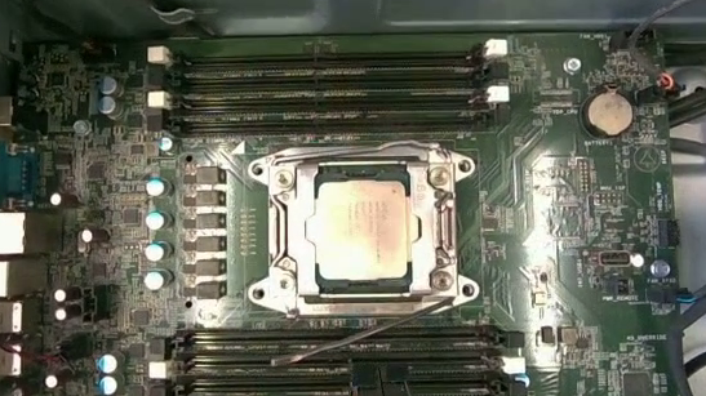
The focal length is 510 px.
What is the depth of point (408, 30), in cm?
23.7
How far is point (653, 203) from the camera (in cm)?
23.3
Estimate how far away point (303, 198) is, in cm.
22.7
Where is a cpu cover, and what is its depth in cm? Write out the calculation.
Pixel: (440, 227)
Edges: (269, 229), (456, 227)
Apparent span = sqrt((456 - 269)^2 + (229 - 227)^2) = 187 px
Physical span ≈ 8.3 cm
Distance from the camera = focal length * physical span / apparent span = 510 * 8.3 / 187 = 22.6 cm
